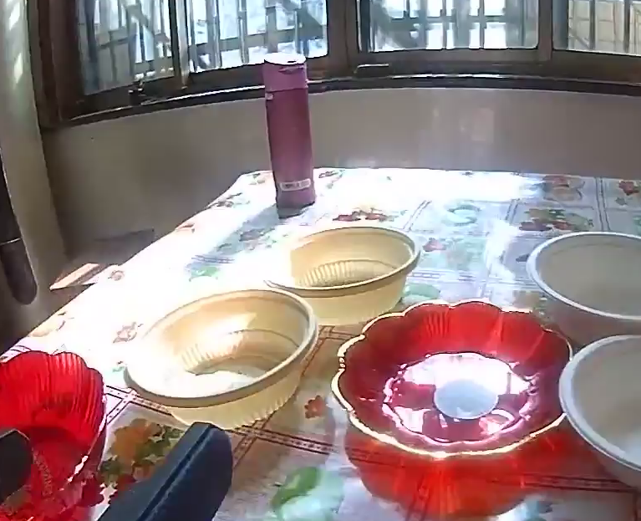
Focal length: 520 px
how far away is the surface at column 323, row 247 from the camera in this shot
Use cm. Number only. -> 53.5
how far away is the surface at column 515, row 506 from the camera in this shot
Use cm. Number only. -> 24.2
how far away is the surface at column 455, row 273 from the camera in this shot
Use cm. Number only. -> 50.9
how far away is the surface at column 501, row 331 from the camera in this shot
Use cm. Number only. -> 37.2
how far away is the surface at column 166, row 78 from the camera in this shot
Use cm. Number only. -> 183.8
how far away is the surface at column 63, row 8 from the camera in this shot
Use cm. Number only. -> 189.5
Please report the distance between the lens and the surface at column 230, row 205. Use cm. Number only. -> 79.7
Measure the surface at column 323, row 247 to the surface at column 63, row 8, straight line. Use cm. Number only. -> 212.0
